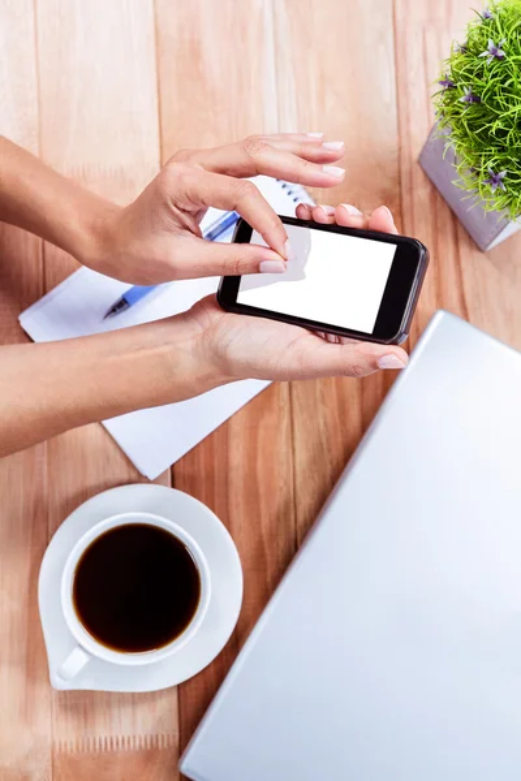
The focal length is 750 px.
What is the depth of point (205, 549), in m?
0.744
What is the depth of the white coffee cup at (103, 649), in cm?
70.4
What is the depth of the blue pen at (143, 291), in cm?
78.5
